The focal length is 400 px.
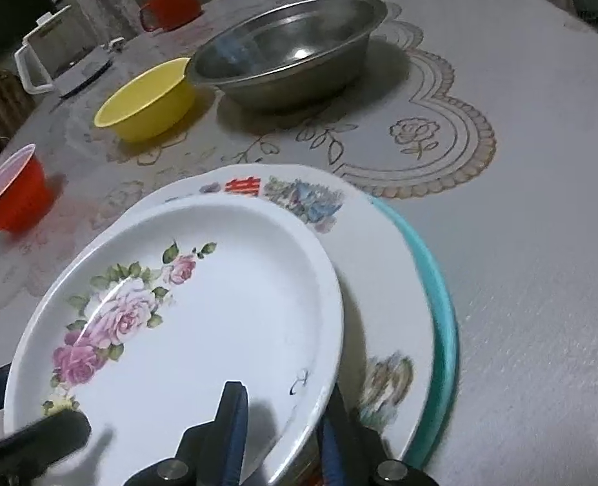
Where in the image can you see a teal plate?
(440, 314)

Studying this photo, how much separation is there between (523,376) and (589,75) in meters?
0.261

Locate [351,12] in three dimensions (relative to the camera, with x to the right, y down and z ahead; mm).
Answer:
(47, -201, 302)

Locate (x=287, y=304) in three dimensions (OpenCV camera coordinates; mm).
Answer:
(-4, 23, 148)

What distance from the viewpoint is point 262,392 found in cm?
13.0

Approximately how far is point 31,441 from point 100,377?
0.189ft

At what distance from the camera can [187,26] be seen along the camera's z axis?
2.121 feet

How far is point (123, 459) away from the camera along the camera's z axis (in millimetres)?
128

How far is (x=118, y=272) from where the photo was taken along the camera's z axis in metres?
0.182

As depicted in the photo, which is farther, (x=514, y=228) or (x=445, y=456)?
(x=514, y=228)

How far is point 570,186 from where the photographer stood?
7.11 inches

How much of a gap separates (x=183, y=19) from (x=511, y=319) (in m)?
0.764

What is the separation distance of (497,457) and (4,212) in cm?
44.8

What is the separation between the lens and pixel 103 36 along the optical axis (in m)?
1.676

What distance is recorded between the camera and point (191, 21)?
26.39 inches

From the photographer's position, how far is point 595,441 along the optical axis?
106 millimetres

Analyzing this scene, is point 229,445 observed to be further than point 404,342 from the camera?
No
